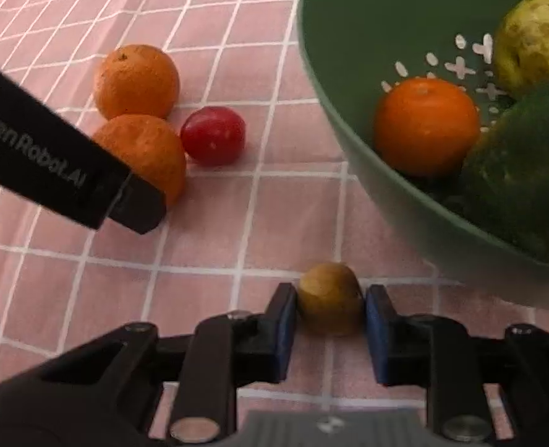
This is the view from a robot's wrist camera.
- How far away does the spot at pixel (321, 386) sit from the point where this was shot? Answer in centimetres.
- 15.6 cm.
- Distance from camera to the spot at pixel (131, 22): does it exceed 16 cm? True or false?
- True.
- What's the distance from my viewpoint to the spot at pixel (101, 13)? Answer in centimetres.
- 30.6 cm.
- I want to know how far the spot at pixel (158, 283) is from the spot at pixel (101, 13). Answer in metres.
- 0.231 m.
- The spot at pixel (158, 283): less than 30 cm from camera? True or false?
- True.
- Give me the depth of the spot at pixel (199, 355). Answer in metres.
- 0.083 m.
